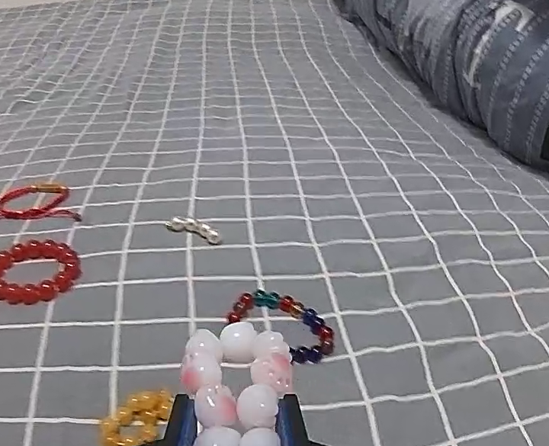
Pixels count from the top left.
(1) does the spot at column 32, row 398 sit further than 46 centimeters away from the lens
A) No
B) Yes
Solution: A) No
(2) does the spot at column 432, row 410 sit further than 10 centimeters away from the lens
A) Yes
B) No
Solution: A) Yes
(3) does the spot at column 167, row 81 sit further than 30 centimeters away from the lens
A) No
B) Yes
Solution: B) Yes
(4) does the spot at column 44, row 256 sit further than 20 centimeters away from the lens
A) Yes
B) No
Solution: A) Yes
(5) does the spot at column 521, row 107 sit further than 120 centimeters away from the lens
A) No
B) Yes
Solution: A) No
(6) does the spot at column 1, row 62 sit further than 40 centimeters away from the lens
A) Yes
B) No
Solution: A) Yes
